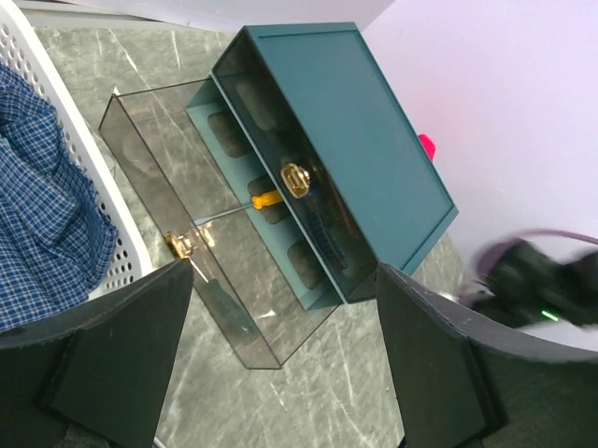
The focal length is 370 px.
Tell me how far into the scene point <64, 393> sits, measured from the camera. Looks like 6.9 centimeters.
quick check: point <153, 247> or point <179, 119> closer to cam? Closer: point <153, 247>
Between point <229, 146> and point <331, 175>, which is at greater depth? I'd go with point <229, 146>.
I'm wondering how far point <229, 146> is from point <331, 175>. It's about 19.1 centimeters.
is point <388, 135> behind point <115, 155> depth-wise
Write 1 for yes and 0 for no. 1
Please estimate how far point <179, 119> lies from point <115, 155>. Roughly 10.8 centimeters in a straight line.
